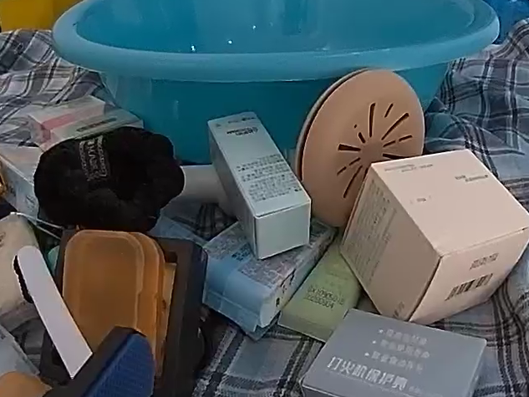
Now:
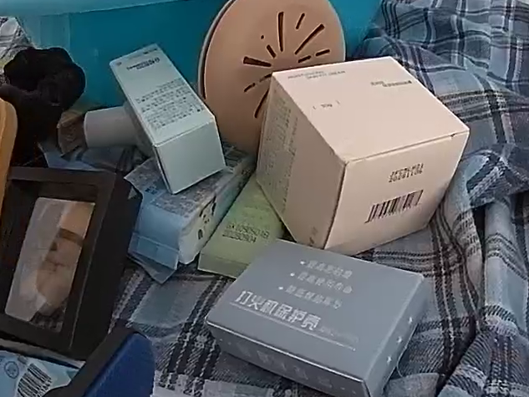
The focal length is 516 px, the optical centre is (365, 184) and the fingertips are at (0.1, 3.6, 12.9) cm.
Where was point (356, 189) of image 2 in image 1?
[445, 276]
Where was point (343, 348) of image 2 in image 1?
out of view
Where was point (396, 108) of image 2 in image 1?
[477, 201]
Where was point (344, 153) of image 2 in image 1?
[441, 247]
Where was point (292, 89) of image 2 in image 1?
[391, 183]
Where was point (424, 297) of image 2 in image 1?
[486, 363]
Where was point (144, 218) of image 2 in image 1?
[238, 282]
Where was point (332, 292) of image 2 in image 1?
[412, 357]
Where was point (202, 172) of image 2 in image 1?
[292, 243]
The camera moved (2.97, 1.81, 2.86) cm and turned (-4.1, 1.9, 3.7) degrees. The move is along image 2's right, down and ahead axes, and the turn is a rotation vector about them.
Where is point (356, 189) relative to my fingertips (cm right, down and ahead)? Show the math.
In image 1: (445, 276)
Lens distortion: small
Corrected for the turn = (445, 276) rotated by (4.1, -1.9, -3.7) degrees = (431, 233)
Disparity in x = 431 - 356 = 75 px
Pixels from centre = 431 - 365 = 66 px
Depth = (focal length * move right - pixels from centre * move ahead) / disparity = (516 * 2.97 - 66 * 2.86) / 75 = (1532.52 - 188.76) / 75 = 1343.76 / 75 = 17.9 cm
Right of the camera = (x - centre x) * depth / focal length = (356 - 365) * 17.9 / 516 = -0.3 cm
Down from the camera = (y - centre y) * depth / focal length = (189 - 184) * 17.9 / 516 = 0.2 cm
From the fingertips = (right, down, depth) - fingertips = (-0.3, 0.2, 17.9) - (0.1, 3.6, 12.9) = (-0.4, -3.4, 5.0) cm
Is that point where the fingertips would close? no
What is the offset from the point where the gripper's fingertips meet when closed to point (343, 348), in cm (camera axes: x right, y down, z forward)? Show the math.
In image 1: out of view, so can't triangulate
Depth ≈ 15.4 cm
Right of the camera ≈ -0.7 cm
Down from the camera ≈ 5.1 cm
From the fingertips = (right, down, depth) - fingertips = (-0.7, 5.1, 15.4) - (0.1, 3.6, 12.9) = (-0.8, 1.5, 2.5) cm
Is that point where the fingertips would close? no
